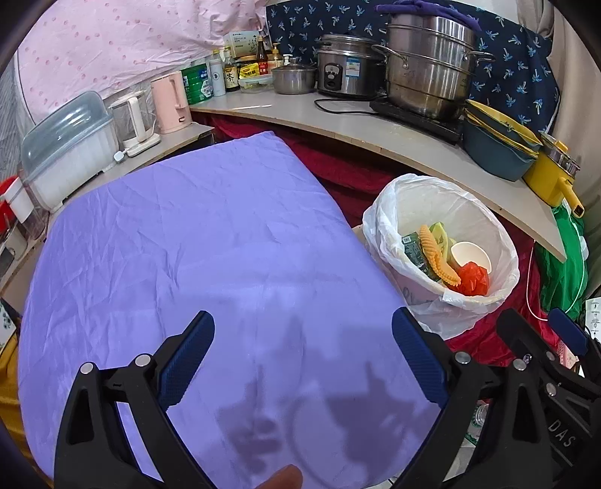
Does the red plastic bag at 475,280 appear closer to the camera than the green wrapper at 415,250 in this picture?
yep
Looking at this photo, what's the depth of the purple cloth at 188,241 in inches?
12.1 in
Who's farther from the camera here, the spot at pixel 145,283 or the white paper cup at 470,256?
the white paper cup at 470,256
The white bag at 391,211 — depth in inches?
11.3 in
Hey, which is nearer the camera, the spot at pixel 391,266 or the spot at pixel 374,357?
the spot at pixel 374,357
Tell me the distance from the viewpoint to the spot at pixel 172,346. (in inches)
3.0 in
